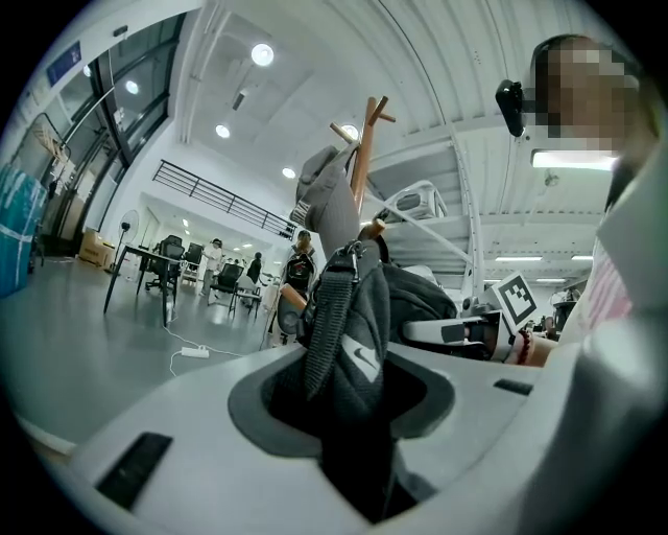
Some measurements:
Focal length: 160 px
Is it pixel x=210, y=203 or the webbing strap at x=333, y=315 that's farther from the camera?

pixel x=210, y=203

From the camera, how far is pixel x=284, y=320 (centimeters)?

140.9 centimeters

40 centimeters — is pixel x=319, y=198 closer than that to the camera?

yes

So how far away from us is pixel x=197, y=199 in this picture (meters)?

3.804 meters

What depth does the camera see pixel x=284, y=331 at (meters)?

1.389 meters

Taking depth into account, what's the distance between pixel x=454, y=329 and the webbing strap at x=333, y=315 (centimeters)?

15.1 centimeters

